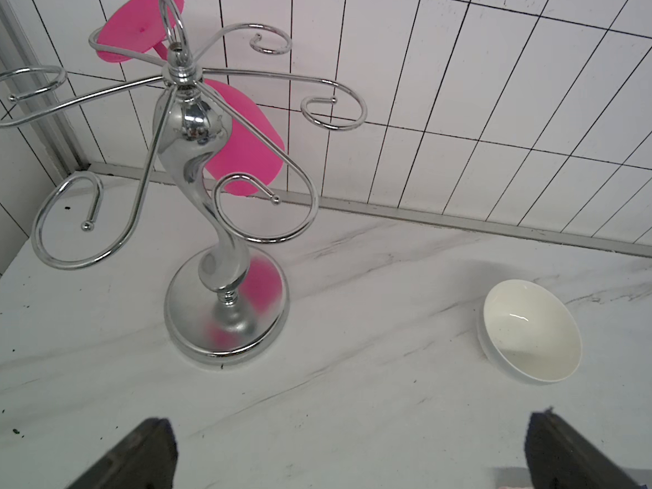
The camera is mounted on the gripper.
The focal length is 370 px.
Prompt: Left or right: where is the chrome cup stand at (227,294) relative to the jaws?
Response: left

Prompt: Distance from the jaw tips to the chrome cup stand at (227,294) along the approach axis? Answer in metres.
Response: 0.286

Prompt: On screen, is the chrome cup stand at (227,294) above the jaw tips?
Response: yes

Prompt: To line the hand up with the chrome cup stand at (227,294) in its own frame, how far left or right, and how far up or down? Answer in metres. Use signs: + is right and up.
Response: [-0.127, -0.180]

